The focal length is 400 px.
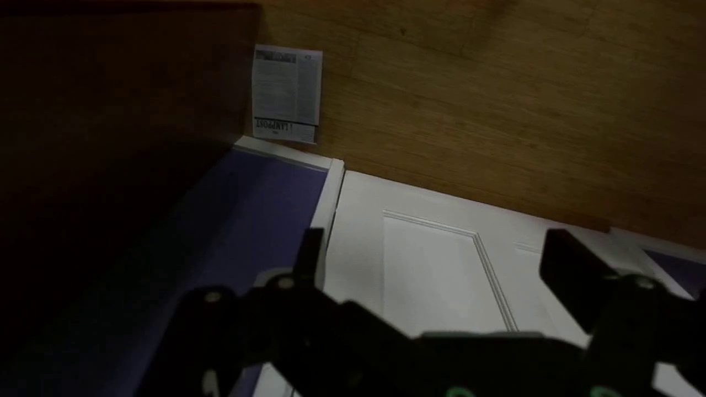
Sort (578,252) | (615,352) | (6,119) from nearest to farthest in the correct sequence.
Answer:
1. (615,352)
2. (578,252)
3. (6,119)

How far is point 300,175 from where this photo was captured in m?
1.207

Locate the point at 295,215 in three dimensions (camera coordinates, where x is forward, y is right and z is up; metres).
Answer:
(0.992, -0.149, -0.037)

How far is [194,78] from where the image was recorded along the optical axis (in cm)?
84.0

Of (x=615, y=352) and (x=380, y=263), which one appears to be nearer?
(x=615, y=352)

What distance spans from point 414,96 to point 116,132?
33.59 inches

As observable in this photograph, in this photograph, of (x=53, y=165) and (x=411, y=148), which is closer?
(x=53, y=165)

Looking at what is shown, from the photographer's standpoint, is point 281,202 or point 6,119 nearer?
point 6,119

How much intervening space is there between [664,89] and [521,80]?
407mm

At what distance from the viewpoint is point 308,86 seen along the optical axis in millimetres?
1246

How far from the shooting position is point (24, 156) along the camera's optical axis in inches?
17.64

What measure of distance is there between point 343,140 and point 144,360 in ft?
2.958

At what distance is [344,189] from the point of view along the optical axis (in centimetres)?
121.5

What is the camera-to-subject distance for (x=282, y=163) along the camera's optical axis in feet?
4.094

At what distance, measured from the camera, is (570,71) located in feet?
3.842

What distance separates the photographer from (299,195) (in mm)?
1092

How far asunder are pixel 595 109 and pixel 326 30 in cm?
83.4

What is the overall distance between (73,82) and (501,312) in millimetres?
852

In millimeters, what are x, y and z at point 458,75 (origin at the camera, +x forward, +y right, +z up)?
(1199, 303, 369)

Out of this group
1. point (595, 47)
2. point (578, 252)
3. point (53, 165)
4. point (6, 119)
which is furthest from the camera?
point (595, 47)

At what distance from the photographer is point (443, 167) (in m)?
1.334

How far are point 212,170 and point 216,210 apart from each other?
213 millimetres

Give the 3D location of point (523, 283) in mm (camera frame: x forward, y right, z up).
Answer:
(969, 400, -199)
